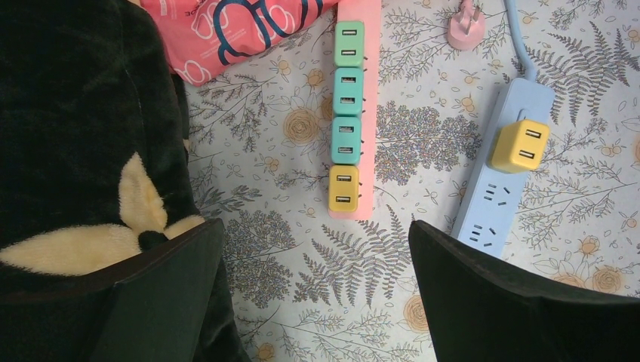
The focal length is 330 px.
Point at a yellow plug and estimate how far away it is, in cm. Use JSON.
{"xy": [523, 136], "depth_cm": 26.7}
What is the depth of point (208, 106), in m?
0.363
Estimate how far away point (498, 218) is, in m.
0.310
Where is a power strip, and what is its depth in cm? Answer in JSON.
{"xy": [485, 216], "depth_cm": 31.1}
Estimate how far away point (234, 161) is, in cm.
35.9
